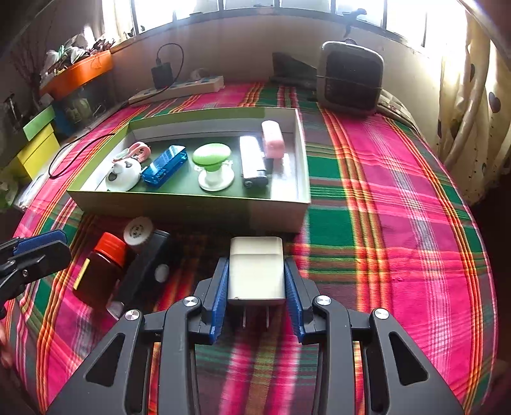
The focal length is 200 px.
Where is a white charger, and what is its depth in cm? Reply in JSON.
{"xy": [256, 268], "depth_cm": 10.8}
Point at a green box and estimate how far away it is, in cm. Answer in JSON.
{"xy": [191, 204], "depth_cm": 13.0}
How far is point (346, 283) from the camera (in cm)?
11.8
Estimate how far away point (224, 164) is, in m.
0.196
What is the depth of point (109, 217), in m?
0.160
